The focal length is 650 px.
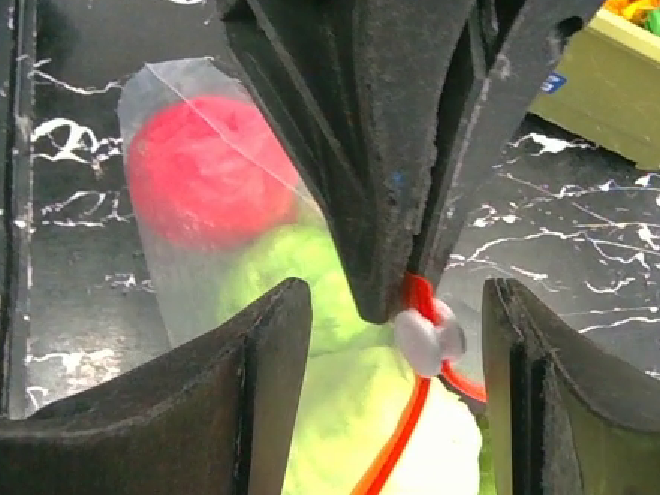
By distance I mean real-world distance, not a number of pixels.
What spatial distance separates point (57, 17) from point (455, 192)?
39.0 centimetres

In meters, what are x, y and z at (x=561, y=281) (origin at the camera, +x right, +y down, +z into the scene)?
(0.165, 0.025, 0.443)

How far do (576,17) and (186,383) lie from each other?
0.085 meters

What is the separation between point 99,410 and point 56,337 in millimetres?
348

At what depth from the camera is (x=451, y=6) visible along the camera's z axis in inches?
3.65

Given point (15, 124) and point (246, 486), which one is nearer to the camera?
point (246, 486)

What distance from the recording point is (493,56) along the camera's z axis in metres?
0.105

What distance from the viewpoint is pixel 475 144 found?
0.390 feet

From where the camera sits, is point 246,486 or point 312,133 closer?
point 246,486

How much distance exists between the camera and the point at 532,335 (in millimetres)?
103

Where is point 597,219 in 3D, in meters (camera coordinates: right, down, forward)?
(0.197, -0.021, 0.455)

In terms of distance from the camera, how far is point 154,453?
71 mm

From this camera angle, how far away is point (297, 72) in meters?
0.131

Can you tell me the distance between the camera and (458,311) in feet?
1.414

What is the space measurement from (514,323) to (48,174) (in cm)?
36.8

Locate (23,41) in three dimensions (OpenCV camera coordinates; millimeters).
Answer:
(-189, -130, 430)

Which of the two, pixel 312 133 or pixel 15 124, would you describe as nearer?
pixel 312 133

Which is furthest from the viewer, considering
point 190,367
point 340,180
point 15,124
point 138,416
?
point 15,124

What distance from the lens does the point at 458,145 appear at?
0.388 feet

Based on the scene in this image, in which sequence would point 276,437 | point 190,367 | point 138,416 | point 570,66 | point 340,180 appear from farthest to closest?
1. point 570,66
2. point 340,180
3. point 276,437
4. point 190,367
5. point 138,416

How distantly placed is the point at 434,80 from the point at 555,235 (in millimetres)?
373

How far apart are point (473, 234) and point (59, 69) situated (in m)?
0.287

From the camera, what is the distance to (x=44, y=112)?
42.4 cm
